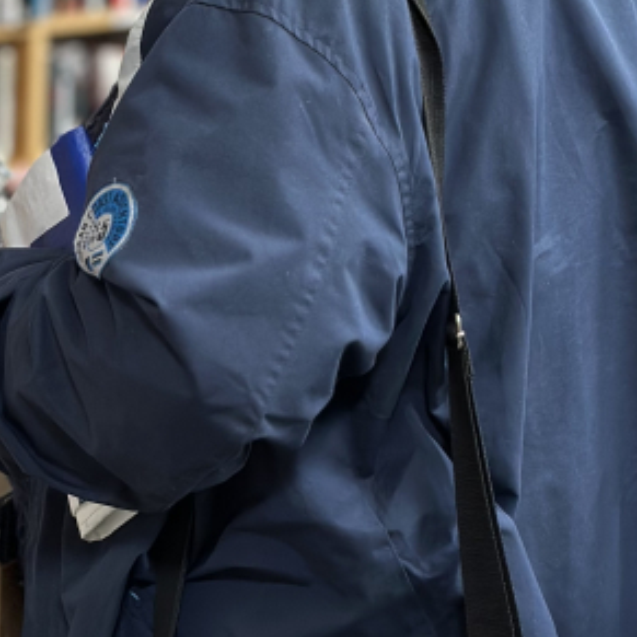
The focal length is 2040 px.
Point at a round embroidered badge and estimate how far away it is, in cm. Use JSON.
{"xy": [103, 228], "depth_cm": 143.0}
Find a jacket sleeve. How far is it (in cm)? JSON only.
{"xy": [180, 283], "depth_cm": 138.2}
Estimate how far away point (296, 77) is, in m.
1.40
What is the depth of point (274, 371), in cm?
138.8
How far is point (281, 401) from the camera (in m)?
1.40
